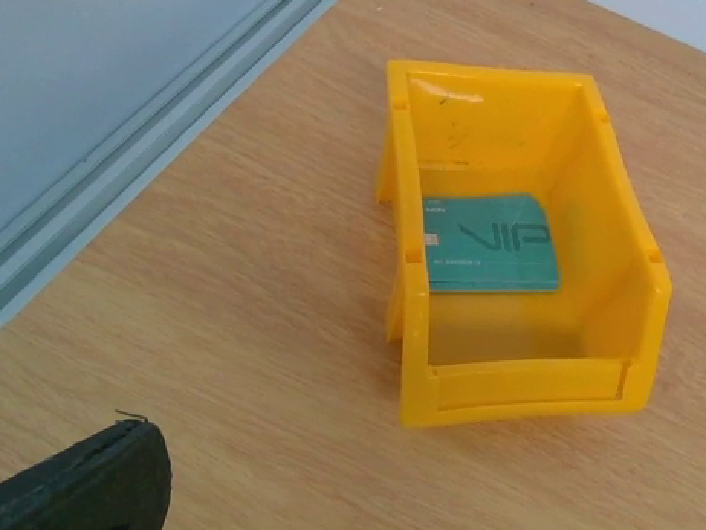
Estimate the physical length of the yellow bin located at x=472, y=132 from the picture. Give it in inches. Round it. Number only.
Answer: 7
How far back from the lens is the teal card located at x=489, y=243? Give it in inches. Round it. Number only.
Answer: 14
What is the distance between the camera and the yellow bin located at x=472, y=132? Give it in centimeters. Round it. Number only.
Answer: 35
